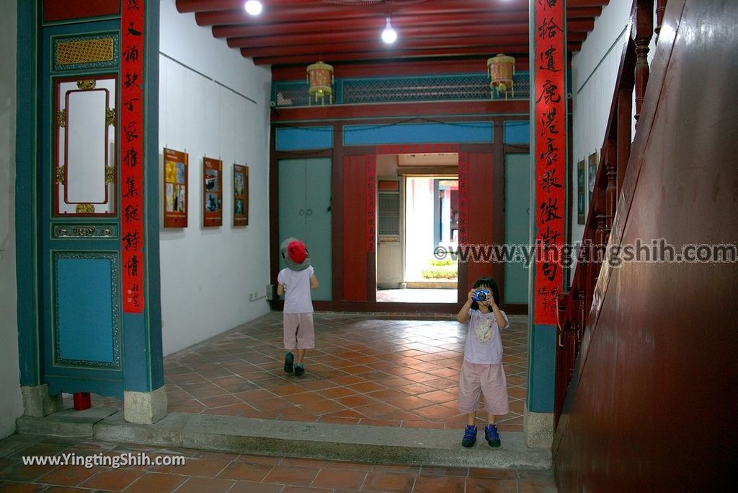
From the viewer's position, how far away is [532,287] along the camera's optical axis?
3.25 metres

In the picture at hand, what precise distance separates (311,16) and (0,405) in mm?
4846

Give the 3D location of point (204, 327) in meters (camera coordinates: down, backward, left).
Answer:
(0.96, -6.36, 1.96)

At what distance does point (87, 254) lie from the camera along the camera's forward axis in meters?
3.77

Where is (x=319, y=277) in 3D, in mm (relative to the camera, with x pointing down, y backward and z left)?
(489, -8445, 779)

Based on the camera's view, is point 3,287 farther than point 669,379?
Yes

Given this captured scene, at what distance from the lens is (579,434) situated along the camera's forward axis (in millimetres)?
2408

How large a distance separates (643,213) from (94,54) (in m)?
3.69

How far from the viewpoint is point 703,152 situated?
1.30 meters

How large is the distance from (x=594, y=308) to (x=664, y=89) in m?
1.04

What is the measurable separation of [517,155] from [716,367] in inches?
284

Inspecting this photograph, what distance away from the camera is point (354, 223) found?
8.32 meters

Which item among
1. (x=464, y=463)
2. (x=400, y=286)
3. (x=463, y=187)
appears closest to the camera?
(x=464, y=463)

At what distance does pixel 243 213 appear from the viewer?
7.50 meters

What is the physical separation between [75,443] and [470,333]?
2.72m

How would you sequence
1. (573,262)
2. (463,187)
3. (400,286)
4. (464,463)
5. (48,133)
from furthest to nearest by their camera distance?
(400,286) > (463,187) > (573,262) > (48,133) > (464,463)

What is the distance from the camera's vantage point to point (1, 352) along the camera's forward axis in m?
3.69

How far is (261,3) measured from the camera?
5.83 metres

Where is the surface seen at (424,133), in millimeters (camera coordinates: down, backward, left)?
(-1714, -8109, -835)

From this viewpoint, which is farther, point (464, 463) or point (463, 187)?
point (463, 187)

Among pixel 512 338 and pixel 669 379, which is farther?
pixel 512 338

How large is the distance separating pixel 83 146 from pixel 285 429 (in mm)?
2558

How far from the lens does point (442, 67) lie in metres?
8.00
